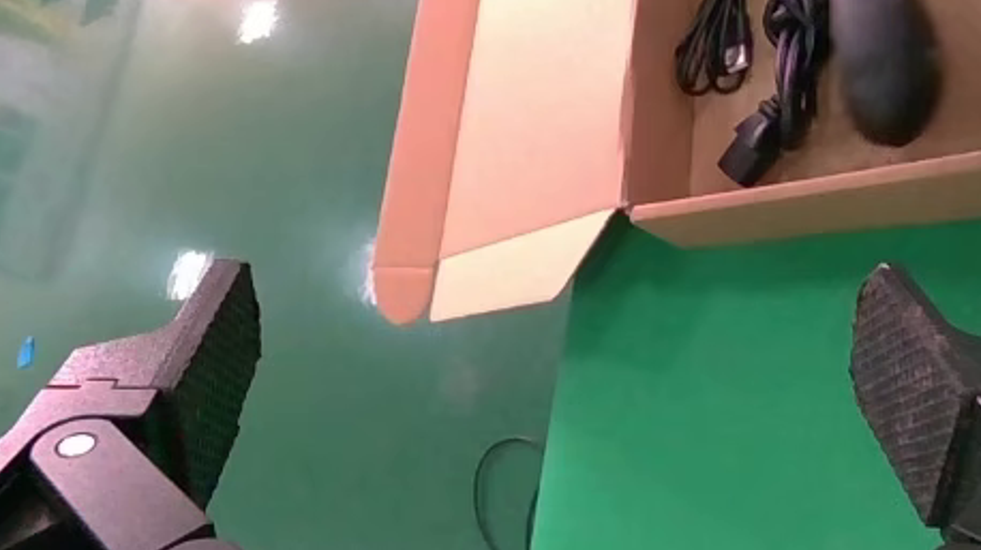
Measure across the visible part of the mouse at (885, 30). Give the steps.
True size ≈ 4.3 cm
Endpoints: (831, 37), (931, 25)
Size in the image = √((931 - 831)² + (37 - 25)²) = 101 px
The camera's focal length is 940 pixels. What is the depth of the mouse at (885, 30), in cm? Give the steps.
Distance = focal length · true size / size in the image = 940 · 4.3 / 101 = 40.0 cm
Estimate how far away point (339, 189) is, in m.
1.81
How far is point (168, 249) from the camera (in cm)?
211.1
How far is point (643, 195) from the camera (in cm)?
47.5
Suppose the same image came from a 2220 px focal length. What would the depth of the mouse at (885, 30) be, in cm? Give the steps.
Distance = focal length · true size / size in the image = 2220 · 4.3 / 101 = 94.5 cm
